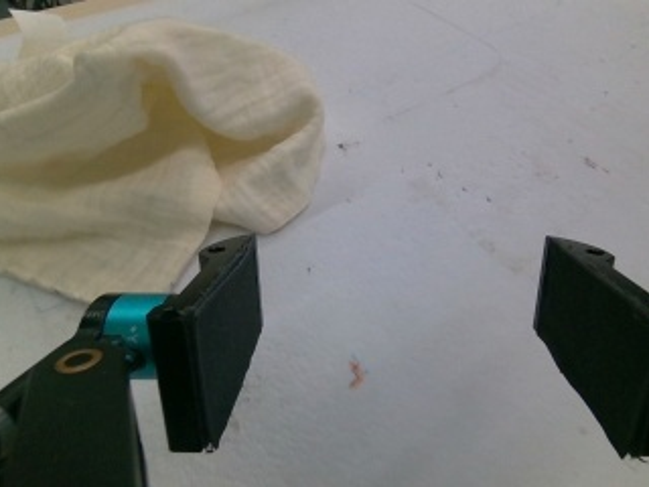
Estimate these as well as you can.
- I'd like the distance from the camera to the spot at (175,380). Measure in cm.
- 7.4 centimeters.
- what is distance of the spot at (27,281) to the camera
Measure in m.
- 0.202 meters.
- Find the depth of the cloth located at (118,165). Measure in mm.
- 209 millimeters.
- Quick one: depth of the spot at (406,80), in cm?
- 30.3 centimeters.
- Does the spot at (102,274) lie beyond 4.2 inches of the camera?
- Yes.
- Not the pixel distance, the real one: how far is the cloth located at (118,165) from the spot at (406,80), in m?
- 0.195 meters.
